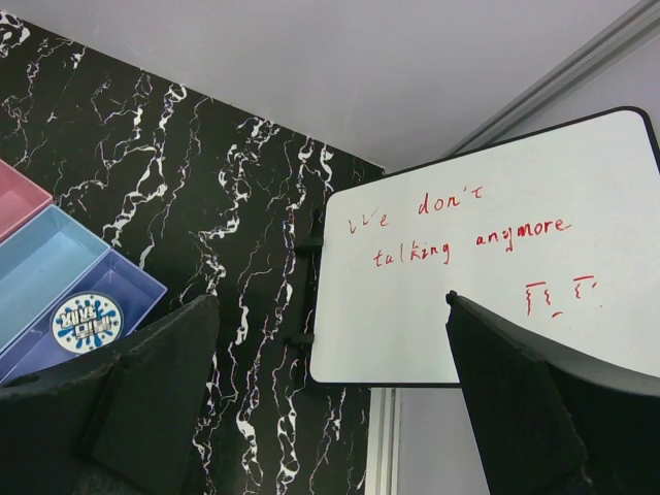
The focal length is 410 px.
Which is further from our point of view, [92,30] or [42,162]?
[92,30]

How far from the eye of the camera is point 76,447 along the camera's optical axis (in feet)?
0.226

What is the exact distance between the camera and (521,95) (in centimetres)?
55.8

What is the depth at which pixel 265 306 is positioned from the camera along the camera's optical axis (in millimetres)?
565

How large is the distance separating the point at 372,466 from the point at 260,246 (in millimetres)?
348

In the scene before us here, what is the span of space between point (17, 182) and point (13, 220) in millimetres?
49

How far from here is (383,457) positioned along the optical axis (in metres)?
0.571

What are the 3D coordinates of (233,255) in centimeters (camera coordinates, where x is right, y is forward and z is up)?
(-14.1, 56.8, -0.5)

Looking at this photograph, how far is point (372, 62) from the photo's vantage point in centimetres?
54.2

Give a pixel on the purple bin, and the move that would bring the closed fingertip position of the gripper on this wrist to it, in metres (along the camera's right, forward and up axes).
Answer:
(140,294), offset (-0.229, 0.330, -0.031)

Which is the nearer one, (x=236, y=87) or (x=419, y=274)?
(x=419, y=274)

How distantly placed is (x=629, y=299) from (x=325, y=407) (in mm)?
381

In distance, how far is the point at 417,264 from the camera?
1.667 feet

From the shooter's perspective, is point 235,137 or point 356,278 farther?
point 235,137

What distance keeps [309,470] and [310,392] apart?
0.317 feet

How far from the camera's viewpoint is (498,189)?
19.14 inches

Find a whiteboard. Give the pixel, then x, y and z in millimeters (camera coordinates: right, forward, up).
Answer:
(496, 248), at (185, 458, 4)

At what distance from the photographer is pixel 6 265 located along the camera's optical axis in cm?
43.2

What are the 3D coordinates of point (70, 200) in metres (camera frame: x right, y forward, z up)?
(-0.326, 0.495, 0.064)
